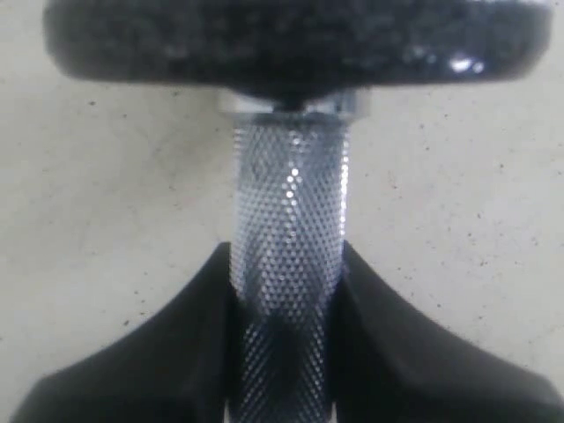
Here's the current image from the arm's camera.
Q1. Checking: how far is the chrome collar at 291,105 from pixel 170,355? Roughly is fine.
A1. 5cm.

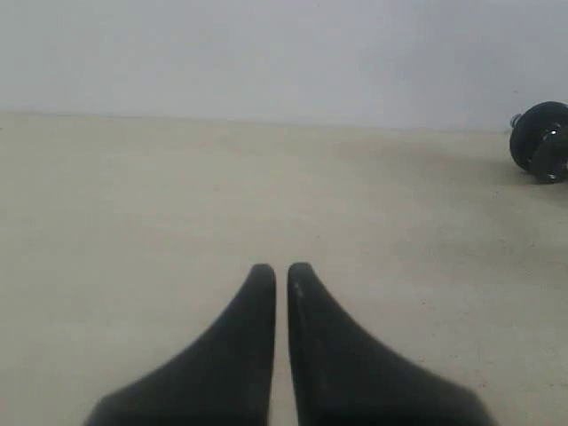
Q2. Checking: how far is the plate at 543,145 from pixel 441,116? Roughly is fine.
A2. 20cm.

